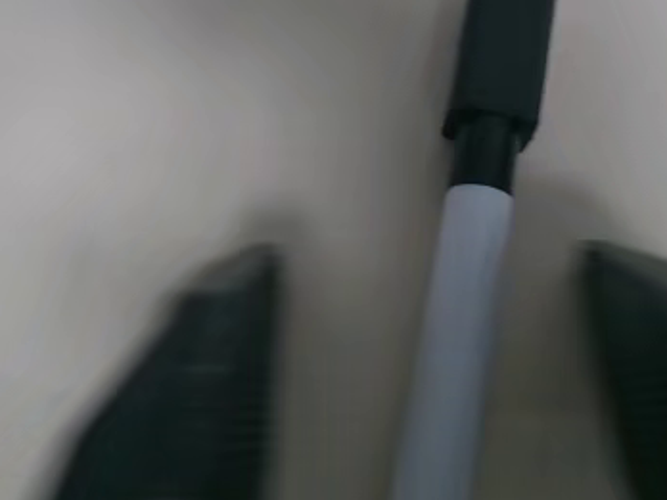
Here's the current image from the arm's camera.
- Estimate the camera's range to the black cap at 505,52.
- About 103 mm.
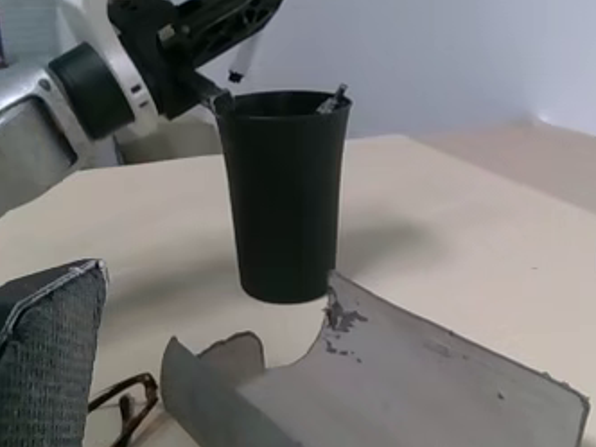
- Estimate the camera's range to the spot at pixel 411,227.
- About 551 mm.
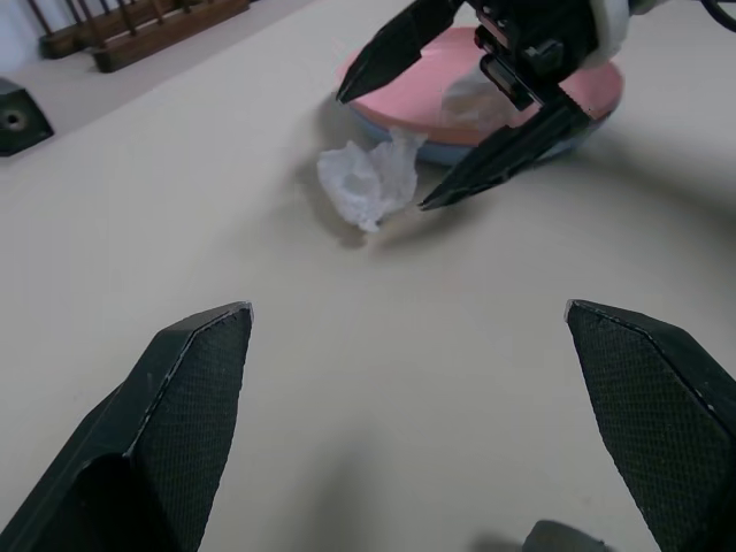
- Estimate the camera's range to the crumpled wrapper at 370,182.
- About 256 mm.
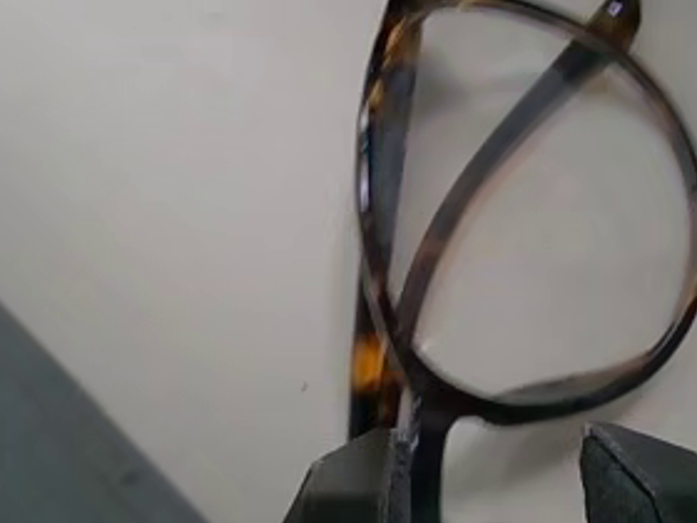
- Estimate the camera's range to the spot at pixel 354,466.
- About 85 mm.
